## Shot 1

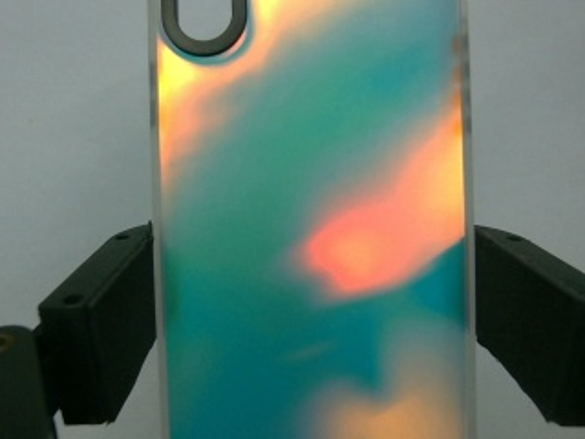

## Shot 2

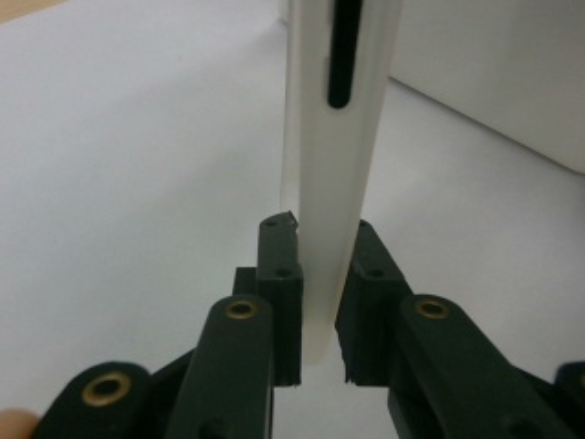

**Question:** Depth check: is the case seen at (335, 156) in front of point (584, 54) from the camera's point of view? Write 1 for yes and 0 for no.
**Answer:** 1

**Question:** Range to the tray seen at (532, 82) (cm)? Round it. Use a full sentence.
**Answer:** The z-distance from the camera to the tray seen at (532, 82) is 23 cm.

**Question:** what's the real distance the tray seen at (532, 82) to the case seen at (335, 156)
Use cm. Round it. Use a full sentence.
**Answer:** The segment joining the tray seen at (532, 82) and the case seen at (335, 156) has a length of 22 cm.

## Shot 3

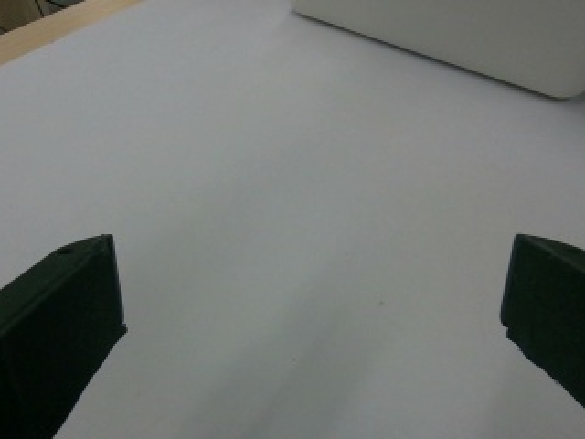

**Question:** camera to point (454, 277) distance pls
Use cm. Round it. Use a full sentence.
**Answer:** From the lens, point (454, 277) is about 21 cm away.

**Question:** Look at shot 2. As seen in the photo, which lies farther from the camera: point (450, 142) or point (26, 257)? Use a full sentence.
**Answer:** Of point (450, 142) and point (26, 257), the camera is farther from point (450, 142).

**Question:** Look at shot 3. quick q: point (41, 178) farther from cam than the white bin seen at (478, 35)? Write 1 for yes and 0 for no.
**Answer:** 0

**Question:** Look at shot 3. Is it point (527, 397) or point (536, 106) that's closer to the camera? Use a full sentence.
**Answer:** Of the two, point (527, 397) and point (536, 106), the one nearest the camera is point (527, 397).

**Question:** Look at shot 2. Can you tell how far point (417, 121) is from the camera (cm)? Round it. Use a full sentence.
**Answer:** Point (417, 121) is at a depth of 27 cm.

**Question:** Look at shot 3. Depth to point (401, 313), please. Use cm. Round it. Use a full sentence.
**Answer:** From the lens, point (401, 313) is about 20 cm away.

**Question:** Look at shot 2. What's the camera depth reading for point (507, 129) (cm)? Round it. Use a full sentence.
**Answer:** The range from the camera to point (507, 129) is 26 cm.

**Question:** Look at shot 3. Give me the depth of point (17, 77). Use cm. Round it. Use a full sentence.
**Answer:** The depth of point (17, 77) is 31 cm.

